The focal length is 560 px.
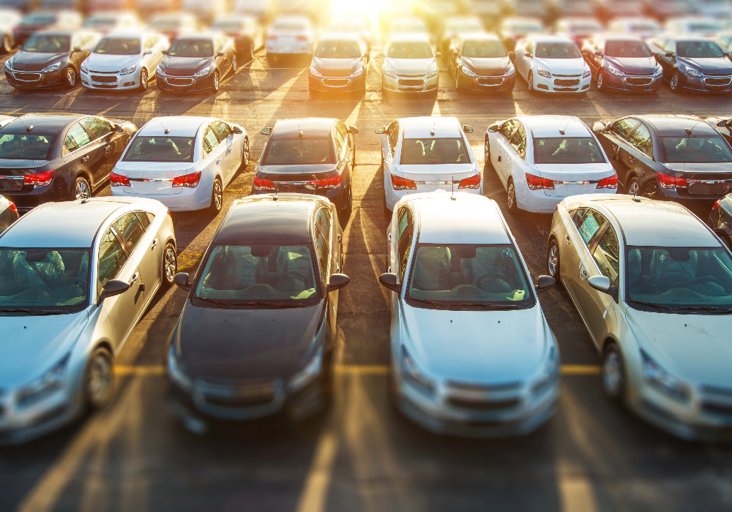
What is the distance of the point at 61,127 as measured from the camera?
1063 cm

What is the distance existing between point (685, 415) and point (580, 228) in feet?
10.9

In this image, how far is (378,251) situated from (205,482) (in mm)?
5260

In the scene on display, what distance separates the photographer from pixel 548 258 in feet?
28.2

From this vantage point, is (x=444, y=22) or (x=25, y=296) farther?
(x=444, y=22)

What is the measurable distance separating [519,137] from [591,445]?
23.1 ft

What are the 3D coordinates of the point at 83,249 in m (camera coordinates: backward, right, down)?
(-6.38, -3.24, -0.08)

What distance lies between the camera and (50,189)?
32.7ft

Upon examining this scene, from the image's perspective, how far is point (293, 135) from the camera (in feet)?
33.8

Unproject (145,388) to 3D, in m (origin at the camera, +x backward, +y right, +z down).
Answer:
(-5.94, -2.36, 1.42)

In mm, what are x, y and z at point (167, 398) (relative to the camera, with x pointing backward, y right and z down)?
(-5129, -1826, 1320)

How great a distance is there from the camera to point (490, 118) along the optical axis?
1672 cm

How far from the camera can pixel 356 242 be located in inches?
378

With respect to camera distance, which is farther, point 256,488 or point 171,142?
point 171,142

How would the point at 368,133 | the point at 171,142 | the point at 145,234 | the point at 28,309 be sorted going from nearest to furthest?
the point at 28,309, the point at 145,234, the point at 171,142, the point at 368,133

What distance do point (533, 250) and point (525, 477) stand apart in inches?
201

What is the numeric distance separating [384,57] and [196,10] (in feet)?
60.0

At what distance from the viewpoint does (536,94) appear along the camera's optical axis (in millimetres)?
18812

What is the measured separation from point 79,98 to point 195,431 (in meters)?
16.6

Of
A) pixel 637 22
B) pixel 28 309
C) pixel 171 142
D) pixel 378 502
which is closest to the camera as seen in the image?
pixel 378 502

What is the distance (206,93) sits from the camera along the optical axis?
1891 centimetres

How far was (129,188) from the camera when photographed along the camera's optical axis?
9.82 m

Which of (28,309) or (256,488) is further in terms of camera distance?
(28,309)
